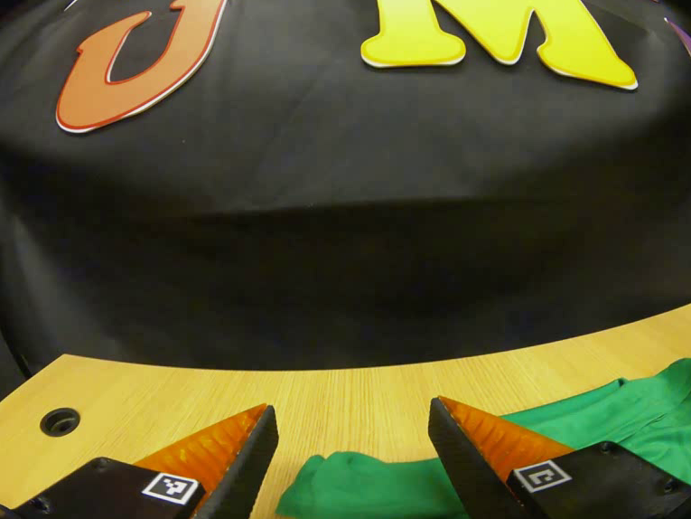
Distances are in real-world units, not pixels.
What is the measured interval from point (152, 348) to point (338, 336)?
0.709 feet

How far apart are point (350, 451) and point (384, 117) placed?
274 millimetres

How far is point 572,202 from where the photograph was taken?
207 millimetres

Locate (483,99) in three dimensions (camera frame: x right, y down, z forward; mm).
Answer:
(111, -147, 180)

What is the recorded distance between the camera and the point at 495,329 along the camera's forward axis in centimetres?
24.6

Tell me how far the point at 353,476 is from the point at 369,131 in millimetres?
270

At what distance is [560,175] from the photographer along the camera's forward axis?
20.0cm

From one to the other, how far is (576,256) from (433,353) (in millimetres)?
184

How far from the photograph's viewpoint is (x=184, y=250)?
229 millimetres

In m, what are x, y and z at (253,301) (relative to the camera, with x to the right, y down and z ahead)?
(-0.080, 0.041, 0.240)

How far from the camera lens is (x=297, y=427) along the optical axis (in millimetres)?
178

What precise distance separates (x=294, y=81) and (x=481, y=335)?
31.5 centimetres

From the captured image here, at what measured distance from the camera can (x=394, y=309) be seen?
245mm

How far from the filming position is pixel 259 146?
0.21m

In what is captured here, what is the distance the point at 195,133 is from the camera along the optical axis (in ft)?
0.67

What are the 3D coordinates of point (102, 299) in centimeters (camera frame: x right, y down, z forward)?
(-28.6, 5.2, 24.9)

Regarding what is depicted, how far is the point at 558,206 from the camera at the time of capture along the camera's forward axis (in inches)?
8.02

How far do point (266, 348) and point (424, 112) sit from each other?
0.872 ft
